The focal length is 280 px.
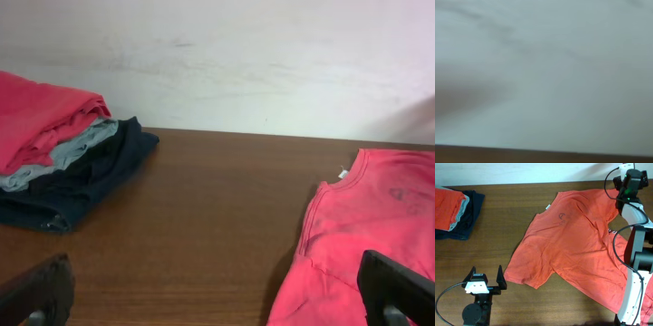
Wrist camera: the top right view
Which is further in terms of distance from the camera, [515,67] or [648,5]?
[515,67]

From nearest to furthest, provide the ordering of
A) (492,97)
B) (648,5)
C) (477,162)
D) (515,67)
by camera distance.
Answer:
(648,5) < (515,67) < (492,97) < (477,162)

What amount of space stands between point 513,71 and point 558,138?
0.370ft

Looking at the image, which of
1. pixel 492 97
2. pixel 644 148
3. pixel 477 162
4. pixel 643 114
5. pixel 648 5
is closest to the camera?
pixel 648 5

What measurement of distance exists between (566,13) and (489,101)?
0.294 ft

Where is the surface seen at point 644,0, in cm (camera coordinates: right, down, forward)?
(5.8, -4.6, 15.3)

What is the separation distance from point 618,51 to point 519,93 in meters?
0.076

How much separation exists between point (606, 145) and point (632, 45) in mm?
160

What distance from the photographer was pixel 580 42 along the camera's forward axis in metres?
0.172

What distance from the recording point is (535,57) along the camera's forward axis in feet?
0.576

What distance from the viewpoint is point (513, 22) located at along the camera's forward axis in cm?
15.2

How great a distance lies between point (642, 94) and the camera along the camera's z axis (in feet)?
0.765

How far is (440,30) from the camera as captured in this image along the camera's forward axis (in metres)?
0.150

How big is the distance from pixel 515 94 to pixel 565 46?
2.16 inches

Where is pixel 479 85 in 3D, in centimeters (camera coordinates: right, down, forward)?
(-4.2, 0.3, 18.9)

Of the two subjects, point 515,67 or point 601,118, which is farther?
point 601,118

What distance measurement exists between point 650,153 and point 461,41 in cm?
29.8

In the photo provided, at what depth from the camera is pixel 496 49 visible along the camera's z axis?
166mm

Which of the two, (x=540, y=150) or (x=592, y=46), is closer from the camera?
(x=592, y=46)

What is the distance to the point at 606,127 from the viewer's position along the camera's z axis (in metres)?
0.270

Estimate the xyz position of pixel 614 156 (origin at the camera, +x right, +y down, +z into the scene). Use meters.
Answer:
(0.086, 0.092, 0.328)

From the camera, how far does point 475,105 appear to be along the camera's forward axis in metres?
0.205

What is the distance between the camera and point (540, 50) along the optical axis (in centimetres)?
17.2
